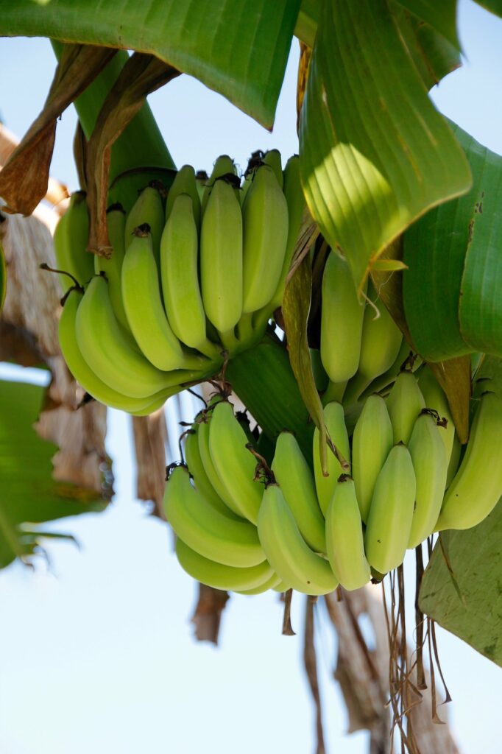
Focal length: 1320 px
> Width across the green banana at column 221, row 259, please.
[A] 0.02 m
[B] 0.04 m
B
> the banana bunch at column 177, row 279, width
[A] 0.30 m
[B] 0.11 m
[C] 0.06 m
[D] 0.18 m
A
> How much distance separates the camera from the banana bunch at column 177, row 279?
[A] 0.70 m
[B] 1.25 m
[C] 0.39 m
B
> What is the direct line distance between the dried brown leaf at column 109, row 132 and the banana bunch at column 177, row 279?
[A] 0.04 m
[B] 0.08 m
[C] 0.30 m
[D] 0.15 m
D
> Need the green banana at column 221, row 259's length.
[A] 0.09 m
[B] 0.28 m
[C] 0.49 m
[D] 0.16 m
D
